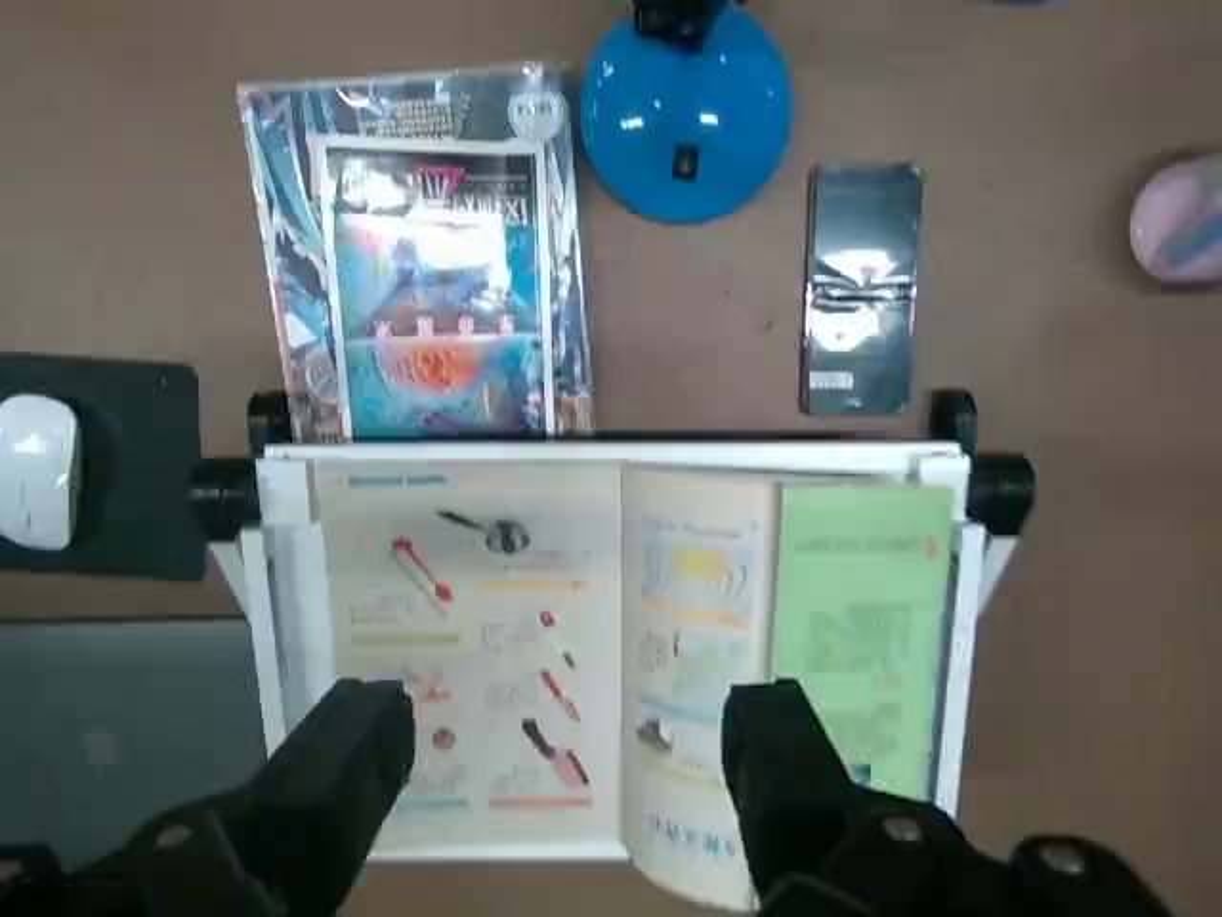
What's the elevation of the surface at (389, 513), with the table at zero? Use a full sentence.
The surface at (389, 513) is 5.2 in above the table.
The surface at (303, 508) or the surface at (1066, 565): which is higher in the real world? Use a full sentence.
The one that's higher is the surface at (303, 508).
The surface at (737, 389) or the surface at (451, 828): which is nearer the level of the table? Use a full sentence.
Of the surface at (737, 389) and the surface at (451, 828), the surface at (737, 389) is lower.
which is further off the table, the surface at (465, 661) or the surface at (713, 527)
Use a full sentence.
The one that's higher is the surface at (713, 527).
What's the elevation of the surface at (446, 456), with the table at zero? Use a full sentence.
The surface at (446, 456) is 4.7 in above the table.
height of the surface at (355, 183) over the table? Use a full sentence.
Measured up from the table, the surface at (355, 183) is at 1.7 in.
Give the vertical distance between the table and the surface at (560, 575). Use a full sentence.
Measured up from the table, the surface at (560, 575) is at 5.0 in.
